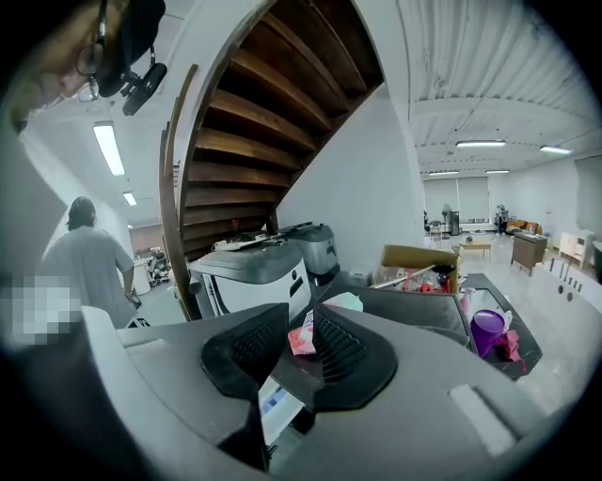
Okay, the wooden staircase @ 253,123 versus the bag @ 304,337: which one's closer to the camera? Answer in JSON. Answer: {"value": "bag"}
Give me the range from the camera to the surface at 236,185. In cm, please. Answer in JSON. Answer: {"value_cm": 131.0}
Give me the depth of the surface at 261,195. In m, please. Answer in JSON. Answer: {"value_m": 1.663}
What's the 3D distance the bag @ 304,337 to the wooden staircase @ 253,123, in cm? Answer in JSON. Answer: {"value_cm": 119.2}
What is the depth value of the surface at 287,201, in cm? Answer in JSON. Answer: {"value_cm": 186.7}
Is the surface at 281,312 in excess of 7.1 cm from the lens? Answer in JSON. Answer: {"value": true}
